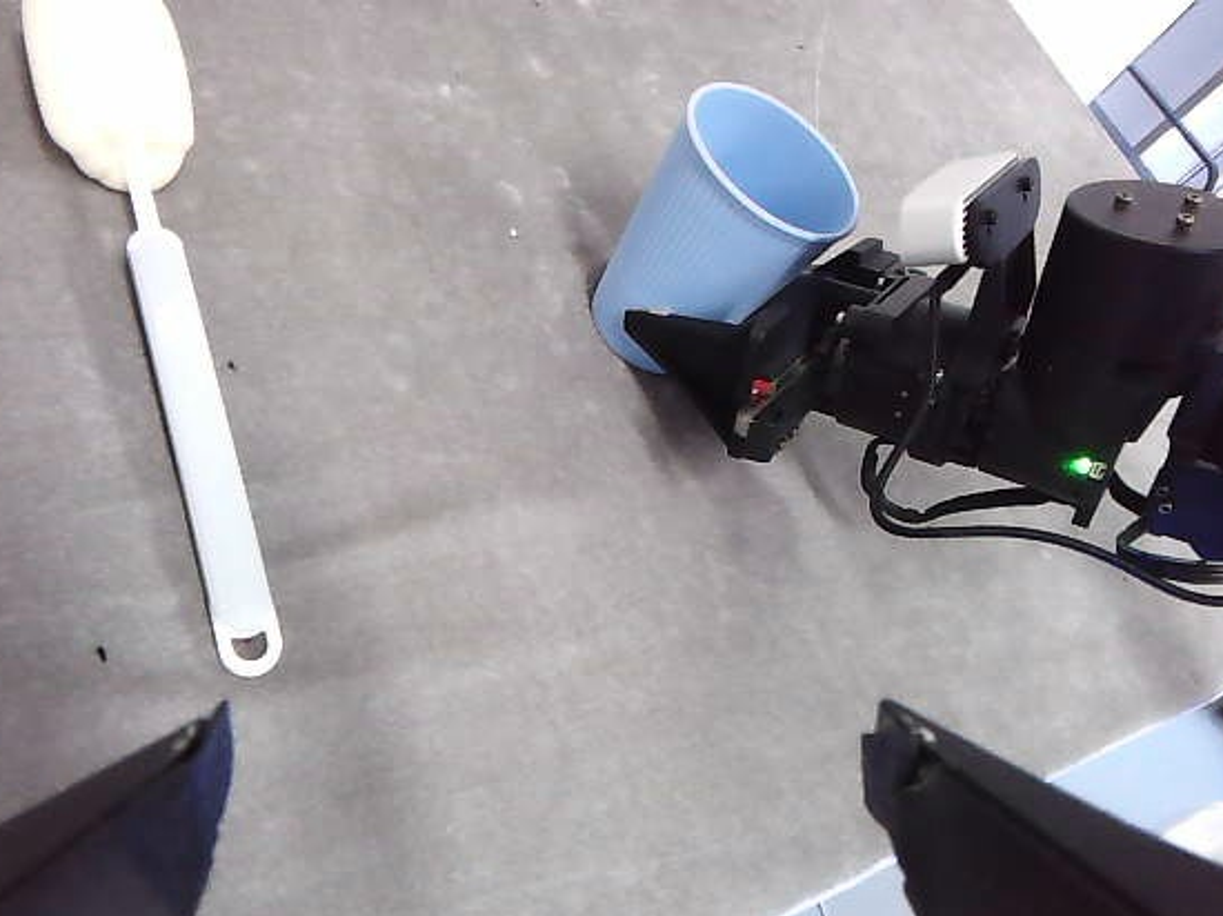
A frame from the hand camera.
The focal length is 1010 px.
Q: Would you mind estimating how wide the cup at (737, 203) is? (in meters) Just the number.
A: 0.068
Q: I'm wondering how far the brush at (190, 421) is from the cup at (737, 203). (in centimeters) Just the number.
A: 20.3
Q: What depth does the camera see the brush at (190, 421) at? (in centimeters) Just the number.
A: 33.3
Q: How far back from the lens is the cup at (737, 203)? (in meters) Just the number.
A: 0.358
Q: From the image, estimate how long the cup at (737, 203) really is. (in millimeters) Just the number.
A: 122
